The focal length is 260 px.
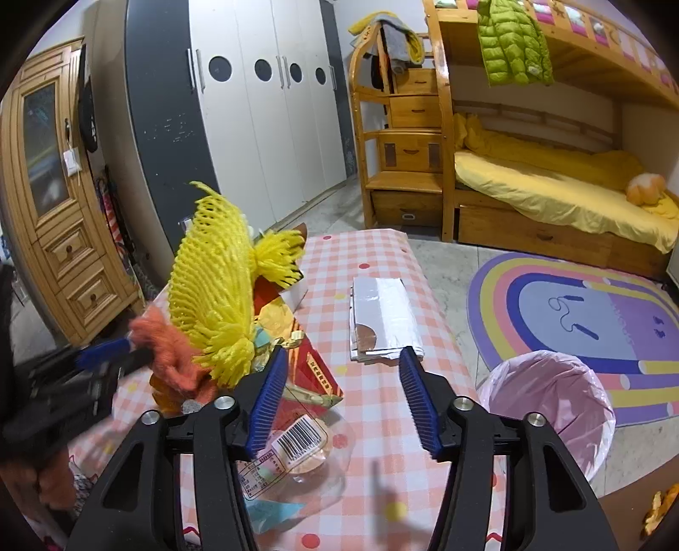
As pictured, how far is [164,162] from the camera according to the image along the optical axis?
2.781ft

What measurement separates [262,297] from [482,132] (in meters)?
2.289

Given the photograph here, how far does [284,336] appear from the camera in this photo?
0.687 feet

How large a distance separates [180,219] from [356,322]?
1.122 m

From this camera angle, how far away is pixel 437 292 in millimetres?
964

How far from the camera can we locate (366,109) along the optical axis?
222.8cm

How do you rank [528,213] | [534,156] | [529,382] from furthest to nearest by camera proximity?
[534,156], [528,213], [529,382]

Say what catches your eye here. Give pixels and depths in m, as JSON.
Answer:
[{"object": "red packet", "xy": [316, 373], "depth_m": 0.185}, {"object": "table", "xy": [382, 263], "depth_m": 0.376}, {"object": "barcode label", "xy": [297, 441], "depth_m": 0.140}]

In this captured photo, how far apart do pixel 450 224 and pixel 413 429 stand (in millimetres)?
1237

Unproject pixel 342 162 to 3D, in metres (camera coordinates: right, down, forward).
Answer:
(-0.006, -1.216, 2.315)

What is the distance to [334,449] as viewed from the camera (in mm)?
168

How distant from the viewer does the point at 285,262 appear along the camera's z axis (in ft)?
0.778

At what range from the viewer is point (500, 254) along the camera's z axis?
1.113m

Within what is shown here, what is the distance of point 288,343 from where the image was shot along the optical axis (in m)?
0.201

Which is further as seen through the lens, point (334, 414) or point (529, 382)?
point (529, 382)

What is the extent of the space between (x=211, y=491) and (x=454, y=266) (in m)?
1.190

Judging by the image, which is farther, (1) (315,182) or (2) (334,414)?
(1) (315,182)

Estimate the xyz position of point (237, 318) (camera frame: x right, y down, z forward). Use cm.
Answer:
(-7.6, 2.2, 17.8)
